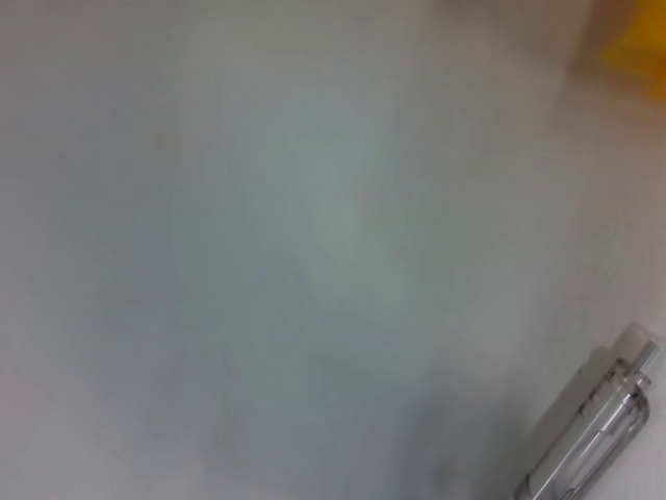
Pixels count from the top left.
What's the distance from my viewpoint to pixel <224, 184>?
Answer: Roughly 18.5cm from the viewpoint.
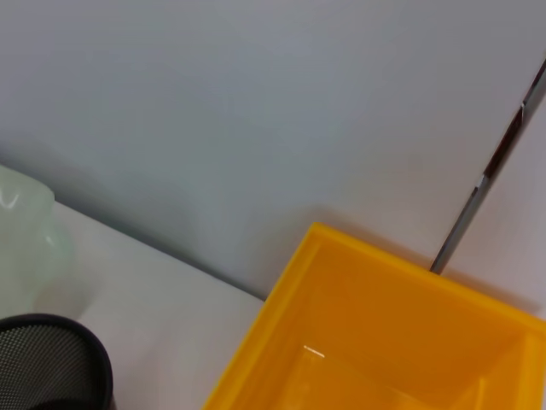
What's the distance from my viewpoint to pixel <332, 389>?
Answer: Roughly 36.3cm from the viewpoint.
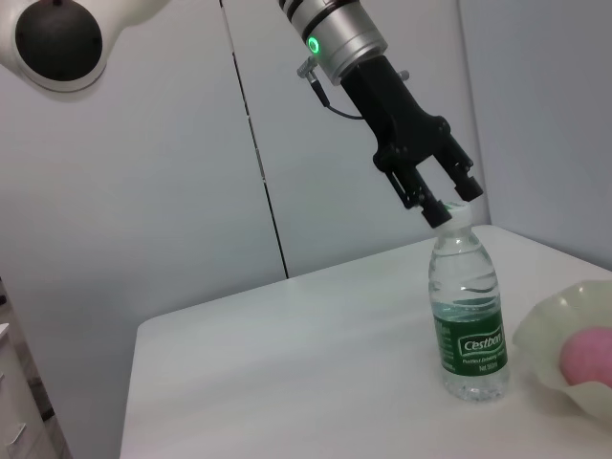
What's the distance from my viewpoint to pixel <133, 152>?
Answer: Roughly 84.8cm from the viewpoint.
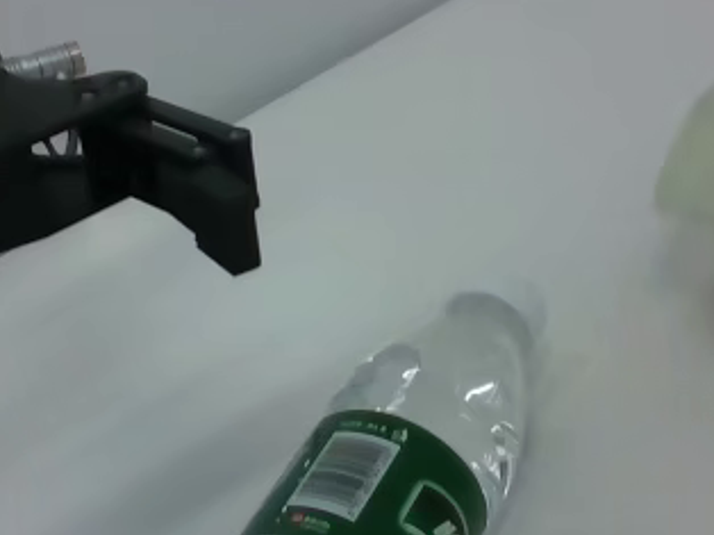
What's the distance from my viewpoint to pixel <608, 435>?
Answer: Roughly 43.9cm from the viewpoint.
